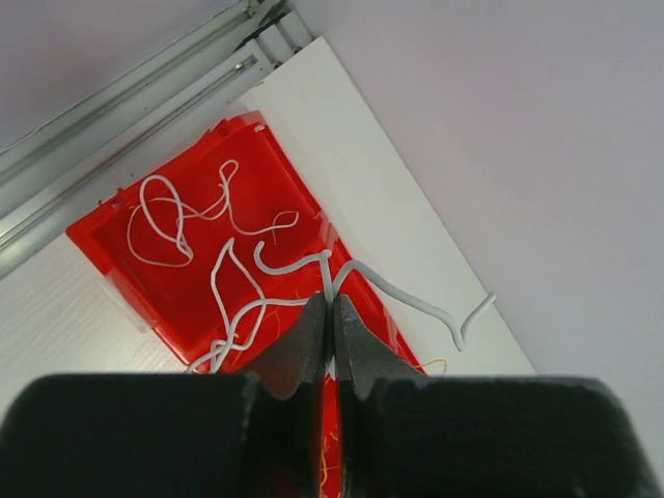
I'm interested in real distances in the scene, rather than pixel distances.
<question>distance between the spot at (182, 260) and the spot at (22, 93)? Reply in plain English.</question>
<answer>The distance separating the spot at (182, 260) and the spot at (22, 93) is roughly 156 mm.</answer>
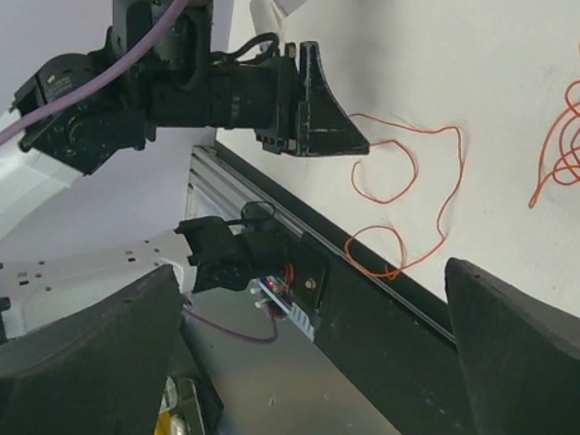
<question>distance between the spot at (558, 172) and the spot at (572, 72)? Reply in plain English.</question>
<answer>The distance separating the spot at (558, 172) and the spot at (572, 72) is roughly 74 mm.</answer>
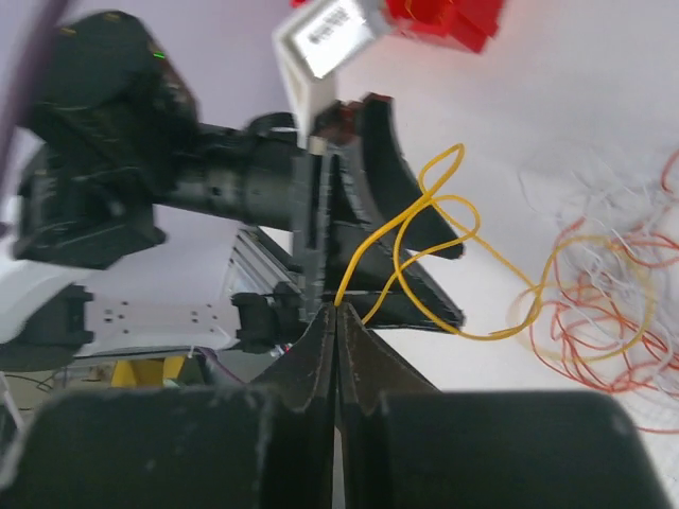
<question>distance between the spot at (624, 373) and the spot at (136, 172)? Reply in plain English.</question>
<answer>The distance separating the spot at (624, 373) and the spot at (136, 172) is roughly 402 mm.</answer>
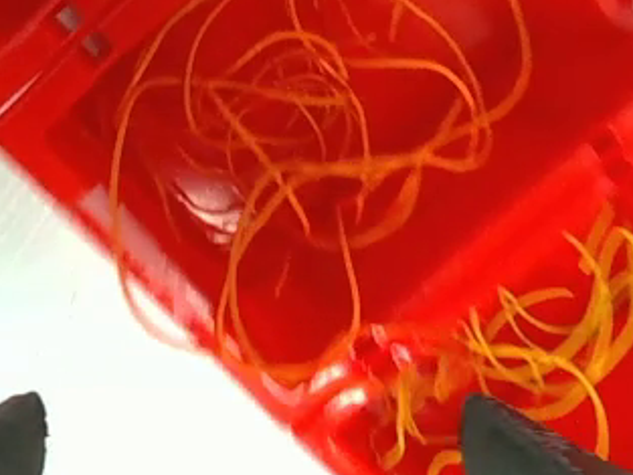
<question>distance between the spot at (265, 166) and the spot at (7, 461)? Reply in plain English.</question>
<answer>The distance separating the spot at (265, 166) and the spot at (7, 461) is roughly 171 mm.</answer>
